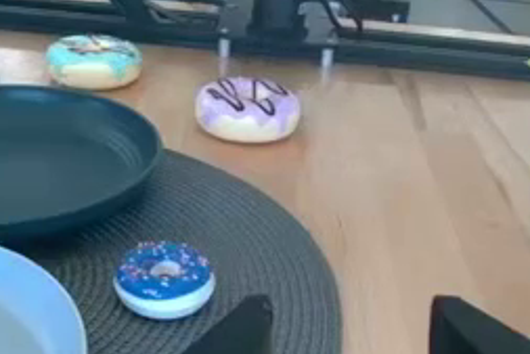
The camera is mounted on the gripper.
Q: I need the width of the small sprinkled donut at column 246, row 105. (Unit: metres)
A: 0.081
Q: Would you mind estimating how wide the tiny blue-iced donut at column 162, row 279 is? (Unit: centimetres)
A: 4.8
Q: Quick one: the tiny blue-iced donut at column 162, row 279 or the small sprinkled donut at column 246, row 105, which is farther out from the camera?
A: small sprinkled donut
